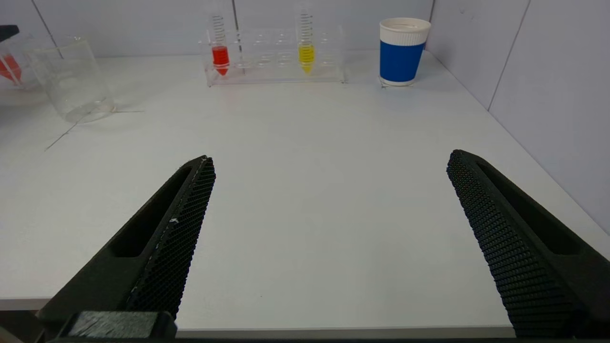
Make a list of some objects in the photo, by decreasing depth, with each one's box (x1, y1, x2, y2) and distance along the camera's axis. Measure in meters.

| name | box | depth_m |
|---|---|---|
| clear test tube rack | [200, 26, 346, 87] | 0.624 |
| tube with red liquid | [211, 11, 230, 76] | 0.524 |
| tube with yellow liquid | [296, 2, 315, 75] | 0.504 |
| blue paper cup | [380, 18, 431, 86] | 0.461 |
| clear glass beaker | [25, 38, 115, 123] | 0.406 |

